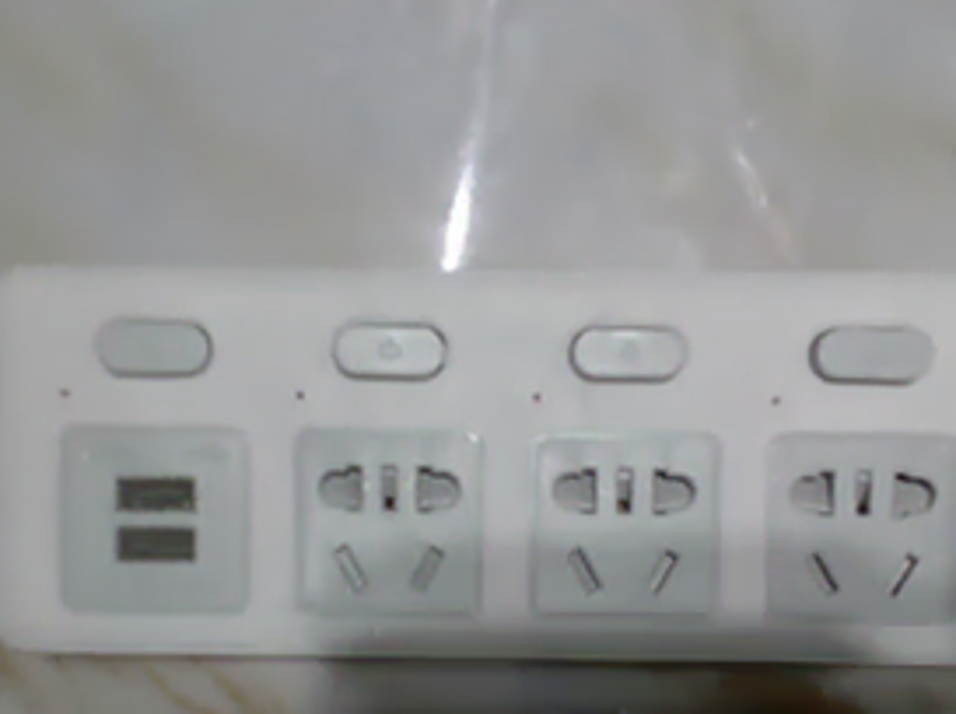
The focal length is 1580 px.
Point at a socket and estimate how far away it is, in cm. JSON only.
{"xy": [870, 488], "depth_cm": 27.6}
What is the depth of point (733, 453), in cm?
27.6
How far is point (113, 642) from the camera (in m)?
0.280
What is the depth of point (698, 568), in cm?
27.7
